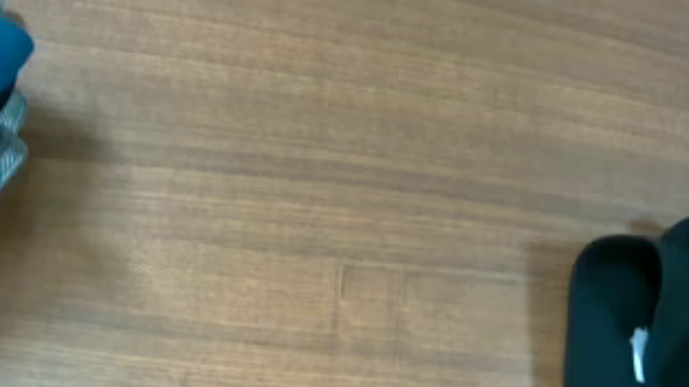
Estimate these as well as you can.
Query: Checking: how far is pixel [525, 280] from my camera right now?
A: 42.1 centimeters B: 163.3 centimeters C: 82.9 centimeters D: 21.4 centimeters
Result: A
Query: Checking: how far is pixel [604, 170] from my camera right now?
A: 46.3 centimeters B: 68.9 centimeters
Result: A
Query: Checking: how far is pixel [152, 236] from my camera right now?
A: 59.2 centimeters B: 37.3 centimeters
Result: B
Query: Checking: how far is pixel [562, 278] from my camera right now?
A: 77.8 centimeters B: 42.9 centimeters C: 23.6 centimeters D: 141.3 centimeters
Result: B
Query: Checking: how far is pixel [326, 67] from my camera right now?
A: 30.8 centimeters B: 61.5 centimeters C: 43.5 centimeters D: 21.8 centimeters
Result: C
